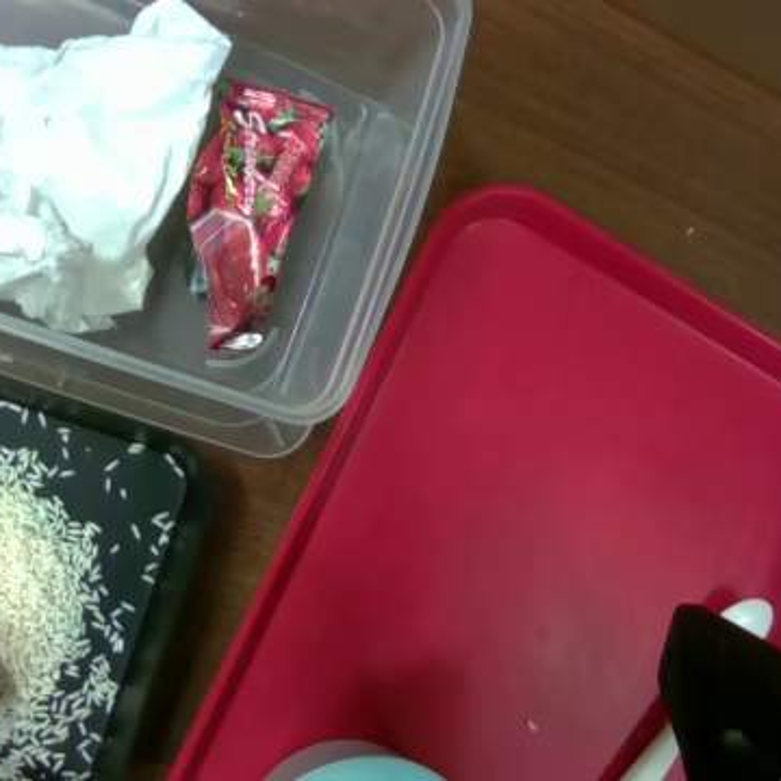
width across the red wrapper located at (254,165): 4.7 centimeters
